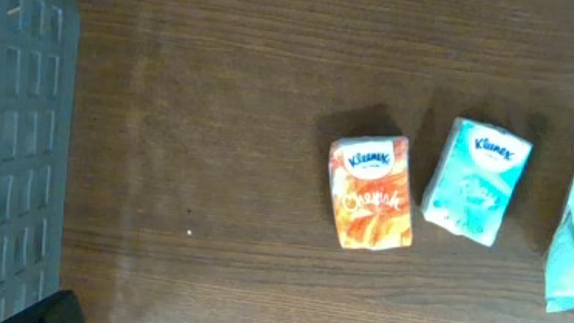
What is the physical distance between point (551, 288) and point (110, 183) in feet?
1.053

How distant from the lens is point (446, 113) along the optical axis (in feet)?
1.171

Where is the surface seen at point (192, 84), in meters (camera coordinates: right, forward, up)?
(-0.069, 0.380, 0.058)

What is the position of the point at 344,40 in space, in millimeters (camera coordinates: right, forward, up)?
(42, 362, 88)

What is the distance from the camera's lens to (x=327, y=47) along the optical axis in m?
0.364

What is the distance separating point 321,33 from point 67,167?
216 mm

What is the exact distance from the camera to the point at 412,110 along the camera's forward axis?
14.18 inches

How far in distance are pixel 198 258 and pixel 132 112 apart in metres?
0.121

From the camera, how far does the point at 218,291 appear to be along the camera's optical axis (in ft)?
1.289

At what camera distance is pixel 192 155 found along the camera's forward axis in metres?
0.385

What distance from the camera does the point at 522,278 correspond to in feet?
1.184

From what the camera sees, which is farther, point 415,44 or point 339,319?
point 339,319

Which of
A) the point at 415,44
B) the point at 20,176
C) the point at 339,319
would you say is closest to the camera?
the point at 20,176

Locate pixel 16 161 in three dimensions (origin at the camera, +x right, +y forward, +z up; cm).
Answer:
(-15.7, 30.9, 0.0)

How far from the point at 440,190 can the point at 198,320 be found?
0.682 ft

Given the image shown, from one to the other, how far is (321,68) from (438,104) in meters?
0.090

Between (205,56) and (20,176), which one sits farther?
(205,56)

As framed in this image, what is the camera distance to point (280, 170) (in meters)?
0.378

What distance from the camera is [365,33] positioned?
35.9cm

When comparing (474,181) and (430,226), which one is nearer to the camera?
(474,181)

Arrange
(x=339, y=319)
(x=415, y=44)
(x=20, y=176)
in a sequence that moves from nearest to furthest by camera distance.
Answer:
(x=20, y=176)
(x=415, y=44)
(x=339, y=319)

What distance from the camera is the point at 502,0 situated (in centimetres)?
34.4

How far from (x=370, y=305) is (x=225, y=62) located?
8.32 inches
